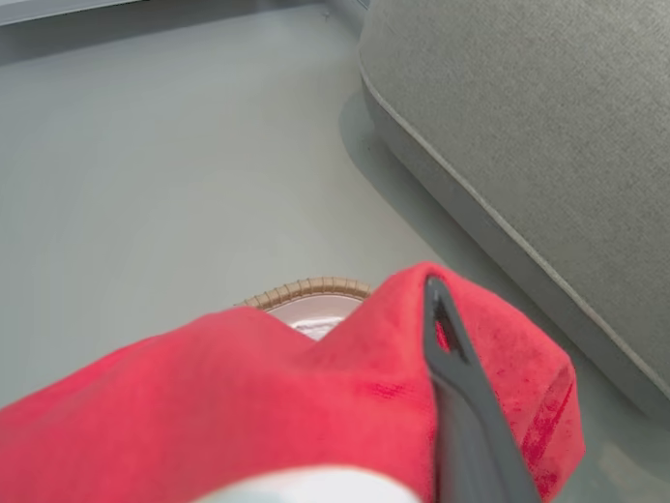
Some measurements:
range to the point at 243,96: 58.7 centimetres
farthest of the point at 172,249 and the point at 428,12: The point at 172,249
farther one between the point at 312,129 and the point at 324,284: The point at 312,129
